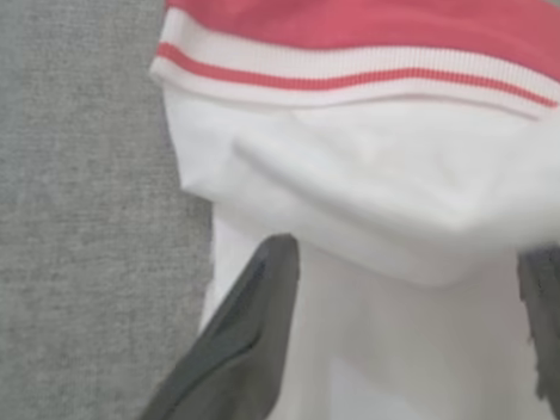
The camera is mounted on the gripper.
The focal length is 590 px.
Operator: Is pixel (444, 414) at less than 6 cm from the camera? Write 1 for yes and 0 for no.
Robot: 0
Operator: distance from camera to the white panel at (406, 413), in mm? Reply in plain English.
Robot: The white panel at (406, 413) is at a depth of 109 mm.
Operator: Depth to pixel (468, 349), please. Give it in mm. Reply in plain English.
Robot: In camera coordinates, pixel (468, 349) has a depth of 112 mm.
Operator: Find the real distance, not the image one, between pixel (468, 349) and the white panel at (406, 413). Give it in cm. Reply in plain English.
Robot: Taking depth into account, pixel (468, 349) and the white panel at (406, 413) are 1.8 cm apart.
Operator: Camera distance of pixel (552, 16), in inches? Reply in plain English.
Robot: The distance between the lens and pixel (552, 16) is 6.0 in.
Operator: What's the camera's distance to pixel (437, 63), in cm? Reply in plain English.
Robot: Pixel (437, 63) lies at roughly 13.3 cm from the camera.
